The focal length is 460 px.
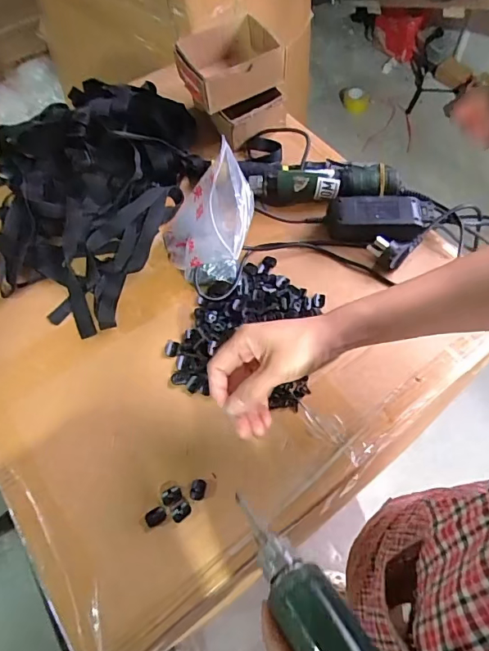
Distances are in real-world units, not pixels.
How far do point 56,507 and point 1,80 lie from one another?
1.961 m

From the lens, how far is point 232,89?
640 mm

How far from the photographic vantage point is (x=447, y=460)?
130.1 centimetres

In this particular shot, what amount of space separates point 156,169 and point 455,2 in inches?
61.61

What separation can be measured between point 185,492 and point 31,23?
191.6 cm

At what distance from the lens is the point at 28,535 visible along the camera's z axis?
1.511ft

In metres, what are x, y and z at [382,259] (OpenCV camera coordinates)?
(0.179, -0.085, 0.585)

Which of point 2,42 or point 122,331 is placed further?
point 2,42

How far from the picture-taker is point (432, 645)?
25.6 cm

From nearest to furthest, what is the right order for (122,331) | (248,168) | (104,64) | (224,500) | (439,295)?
(439,295)
(224,500)
(122,331)
(248,168)
(104,64)

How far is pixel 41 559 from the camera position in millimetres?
453

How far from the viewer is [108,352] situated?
0.551m

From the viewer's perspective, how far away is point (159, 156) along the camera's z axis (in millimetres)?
632

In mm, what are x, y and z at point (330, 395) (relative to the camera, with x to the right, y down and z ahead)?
(96, 78, 514)

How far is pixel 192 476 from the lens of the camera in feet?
1.584

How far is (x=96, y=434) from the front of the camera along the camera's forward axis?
0.507m

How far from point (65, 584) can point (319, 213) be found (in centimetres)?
51.4

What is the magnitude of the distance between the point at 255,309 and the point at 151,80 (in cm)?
46.3

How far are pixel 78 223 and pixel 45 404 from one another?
243 millimetres

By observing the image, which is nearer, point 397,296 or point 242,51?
point 397,296

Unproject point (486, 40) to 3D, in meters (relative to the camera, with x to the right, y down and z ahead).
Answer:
(1.034, -1.220, 1.898)

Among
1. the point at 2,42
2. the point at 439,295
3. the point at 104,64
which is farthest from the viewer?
the point at 2,42

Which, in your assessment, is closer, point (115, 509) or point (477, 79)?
point (115, 509)
